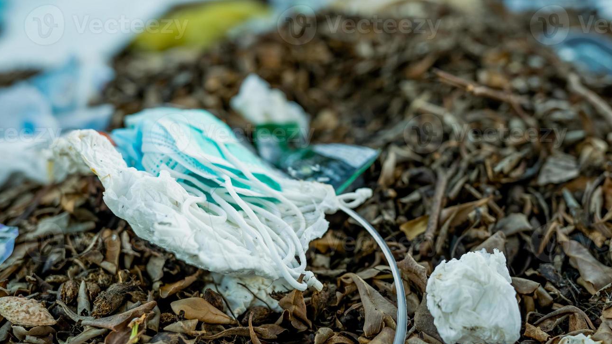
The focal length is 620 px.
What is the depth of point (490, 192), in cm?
41.0
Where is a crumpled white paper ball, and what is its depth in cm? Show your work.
Pixel: (474, 300)
Edge pixels: (448, 261), (502, 343)
Apparent size = sqrt((502 - 448)^2 + (343 - 261)^2) = 98 px
Physical size: about 4.9 cm
Distance = focal length * physical size / apparent size = 620 * 4.9 / 98 = 31.0 cm
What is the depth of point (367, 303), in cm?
35.2
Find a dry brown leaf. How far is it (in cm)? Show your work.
Pixel: (111, 319)
Edge pixels: (69, 317), (156, 305)
Apparent size = sqrt((156 - 69)^2 + (317 - 305)^2) = 88 px
Physical size: about 4.7 cm
Distance = focal length * physical size / apparent size = 620 * 4.7 / 88 = 33.1 cm
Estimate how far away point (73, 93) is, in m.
0.57
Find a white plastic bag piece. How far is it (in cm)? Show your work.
Pixel: (211, 217)
Edge pixels: (57, 161), (308, 246)
Apparent size = sqrt((308 - 57)^2 + (246 - 161)^2) = 265 px
Physical size: about 14.5 cm
Distance = focal length * physical size / apparent size = 620 * 14.5 / 265 = 33.9 cm
